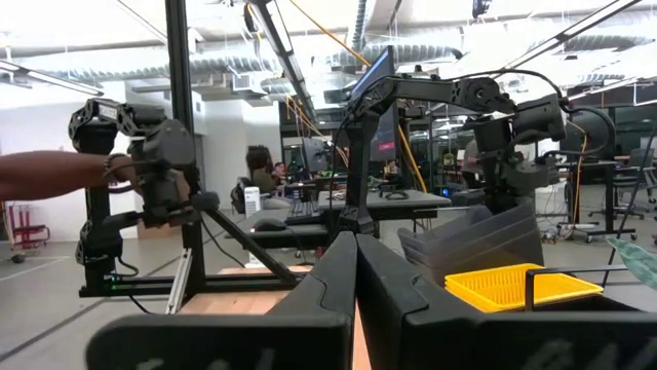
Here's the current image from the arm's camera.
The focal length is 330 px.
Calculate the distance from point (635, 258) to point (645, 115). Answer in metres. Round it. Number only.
5.59

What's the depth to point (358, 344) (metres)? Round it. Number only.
0.51

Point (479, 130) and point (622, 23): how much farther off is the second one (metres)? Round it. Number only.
3.44

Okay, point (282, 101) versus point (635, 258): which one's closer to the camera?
point (635, 258)

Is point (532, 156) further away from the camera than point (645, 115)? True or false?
false

